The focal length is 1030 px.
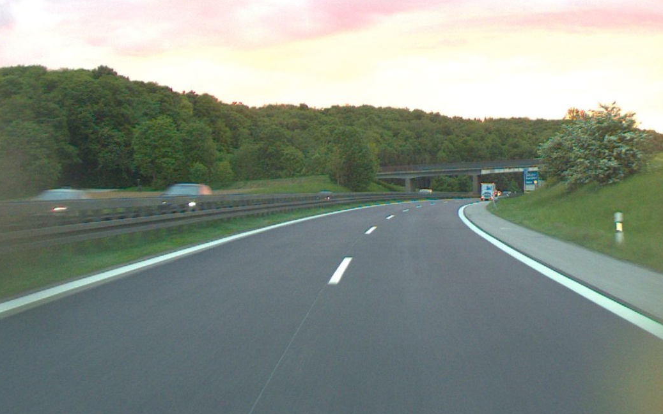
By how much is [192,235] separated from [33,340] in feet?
60.0

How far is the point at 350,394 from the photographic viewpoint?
7.65 m

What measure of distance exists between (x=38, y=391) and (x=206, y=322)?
4.12 m

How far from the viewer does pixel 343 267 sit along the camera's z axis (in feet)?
64.5

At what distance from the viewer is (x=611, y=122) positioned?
55922 millimetres

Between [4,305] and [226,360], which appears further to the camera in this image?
[4,305]

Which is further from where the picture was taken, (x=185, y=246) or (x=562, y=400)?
(x=185, y=246)

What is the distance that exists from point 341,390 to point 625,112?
2018 inches

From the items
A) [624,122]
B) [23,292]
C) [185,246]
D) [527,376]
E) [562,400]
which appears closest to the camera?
[562,400]

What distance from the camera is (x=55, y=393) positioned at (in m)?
7.70

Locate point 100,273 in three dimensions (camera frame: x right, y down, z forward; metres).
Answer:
(-3.83, 1.05, 17.62)

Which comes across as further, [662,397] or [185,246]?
[185,246]

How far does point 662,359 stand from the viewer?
920 centimetres

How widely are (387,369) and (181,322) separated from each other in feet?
12.0

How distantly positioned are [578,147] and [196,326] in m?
48.3

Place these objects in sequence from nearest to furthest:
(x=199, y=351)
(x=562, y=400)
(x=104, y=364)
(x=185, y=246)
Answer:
(x=562, y=400), (x=104, y=364), (x=199, y=351), (x=185, y=246)

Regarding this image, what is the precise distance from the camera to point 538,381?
26.3 ft

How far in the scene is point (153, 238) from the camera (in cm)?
2644

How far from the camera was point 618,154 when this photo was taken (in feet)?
183

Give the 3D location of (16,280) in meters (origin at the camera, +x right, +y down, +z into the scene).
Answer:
(-4.51, 1.00, 15.33)

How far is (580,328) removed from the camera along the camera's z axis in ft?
36.6

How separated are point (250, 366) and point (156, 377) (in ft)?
2.79

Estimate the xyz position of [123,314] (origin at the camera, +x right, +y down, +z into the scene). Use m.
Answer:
(-2.43, 1.20, 12.44)
